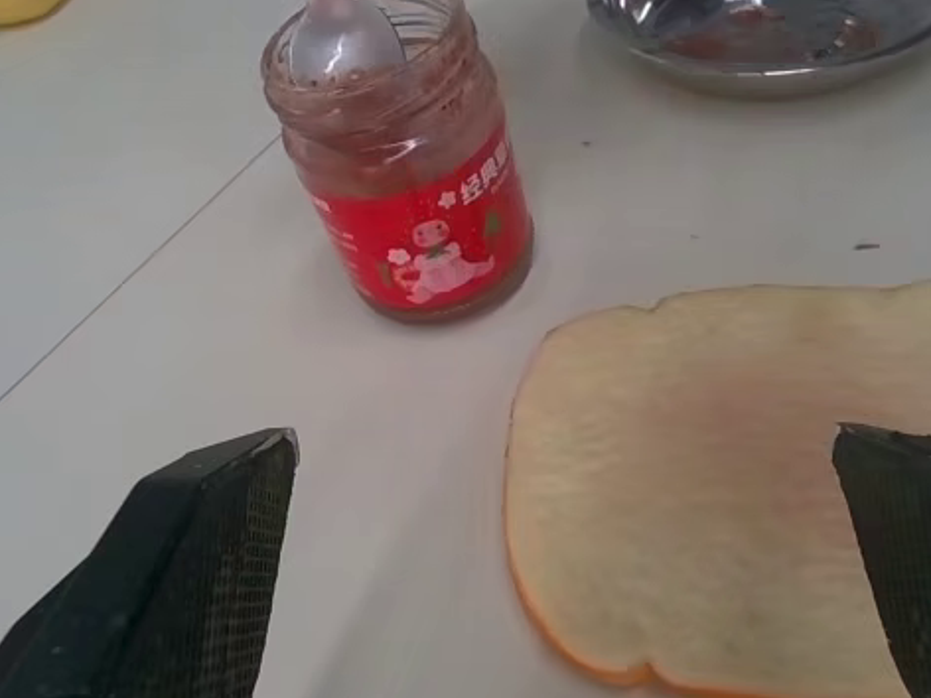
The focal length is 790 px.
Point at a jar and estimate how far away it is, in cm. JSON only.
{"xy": [403, 152], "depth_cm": 18.9}
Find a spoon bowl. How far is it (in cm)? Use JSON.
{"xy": [346, 28], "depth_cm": 19.7}
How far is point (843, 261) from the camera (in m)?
0.22
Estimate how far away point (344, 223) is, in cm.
20.9
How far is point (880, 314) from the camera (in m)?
0.19
